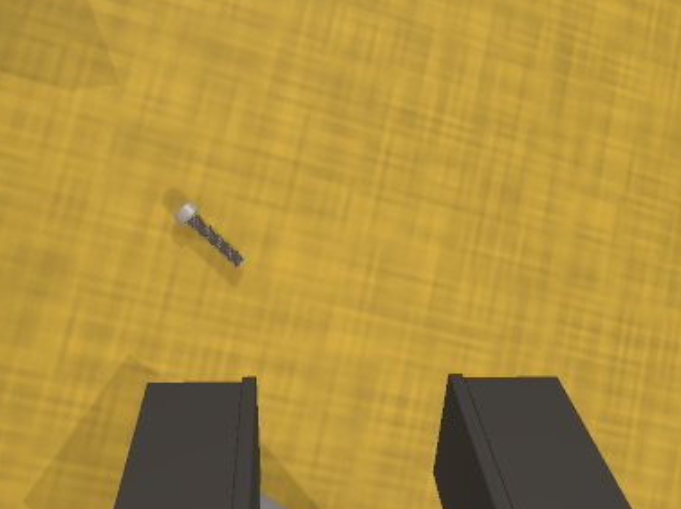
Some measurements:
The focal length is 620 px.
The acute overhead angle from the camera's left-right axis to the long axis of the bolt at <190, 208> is 41 deg.
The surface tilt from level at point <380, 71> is 0 deg.
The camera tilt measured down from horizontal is 75 deg.
